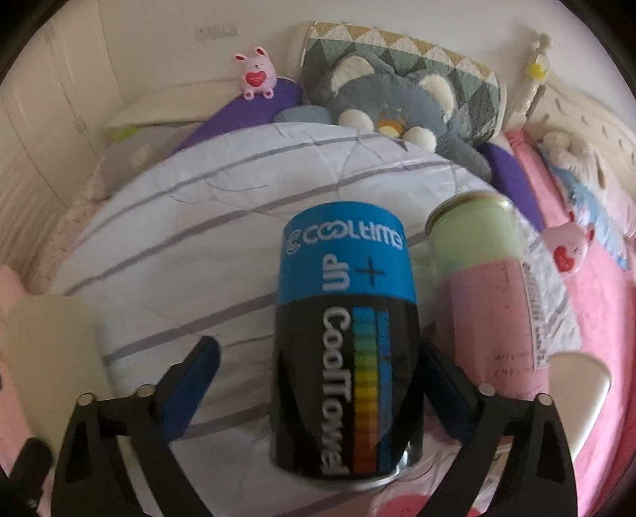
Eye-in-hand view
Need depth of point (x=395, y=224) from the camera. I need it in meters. I'd say 0.111 meters.
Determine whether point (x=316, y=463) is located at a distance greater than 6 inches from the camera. No
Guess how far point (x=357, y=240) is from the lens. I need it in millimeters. Depth: 98 millimeters.
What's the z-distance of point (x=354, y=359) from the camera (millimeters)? Roughly 78 millimeters from the viewpoint.
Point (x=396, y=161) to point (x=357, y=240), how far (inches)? Around 6.4 inches.
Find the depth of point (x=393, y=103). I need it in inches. About 20.2 inches from the camera.
